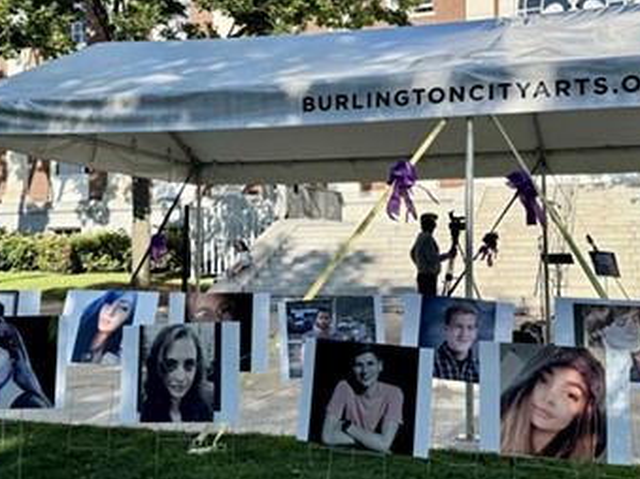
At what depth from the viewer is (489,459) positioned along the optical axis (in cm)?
597

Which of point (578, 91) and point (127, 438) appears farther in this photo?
point (127, 438)

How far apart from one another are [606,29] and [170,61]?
12.2ft

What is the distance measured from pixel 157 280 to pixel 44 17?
6558 millimetres

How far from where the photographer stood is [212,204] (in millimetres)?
23644

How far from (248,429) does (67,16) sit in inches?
568

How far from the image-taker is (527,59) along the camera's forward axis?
545 centimetres

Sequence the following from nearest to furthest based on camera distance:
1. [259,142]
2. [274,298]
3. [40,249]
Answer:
[259,142]
[274,298]
[40,249]

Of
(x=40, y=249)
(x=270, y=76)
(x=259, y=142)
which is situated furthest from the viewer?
(x=40, y=249)

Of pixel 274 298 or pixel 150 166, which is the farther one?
pixel 274 298

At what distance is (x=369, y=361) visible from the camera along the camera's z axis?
169 inches

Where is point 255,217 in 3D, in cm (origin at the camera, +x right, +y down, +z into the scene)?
(-165, -57, 2231)

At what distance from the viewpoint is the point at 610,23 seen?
6661 mm

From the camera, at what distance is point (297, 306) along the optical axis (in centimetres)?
579

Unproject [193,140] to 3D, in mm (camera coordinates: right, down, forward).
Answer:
(-1331, -1048, 9073)

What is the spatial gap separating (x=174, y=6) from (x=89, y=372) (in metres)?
10.9

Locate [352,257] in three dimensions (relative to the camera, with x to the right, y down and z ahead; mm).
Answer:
(682, 369, 18321)

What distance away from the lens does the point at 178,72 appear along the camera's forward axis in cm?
698

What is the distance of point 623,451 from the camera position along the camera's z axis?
394 centimetres

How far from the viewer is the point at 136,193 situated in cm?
1878

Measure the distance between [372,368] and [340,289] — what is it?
12612 mm

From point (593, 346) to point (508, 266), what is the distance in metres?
12.4

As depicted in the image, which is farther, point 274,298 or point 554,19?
point 274,298
